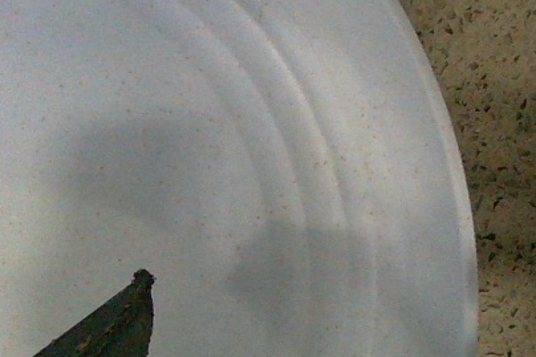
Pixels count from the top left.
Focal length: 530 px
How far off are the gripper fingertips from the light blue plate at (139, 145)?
6.1 cm.
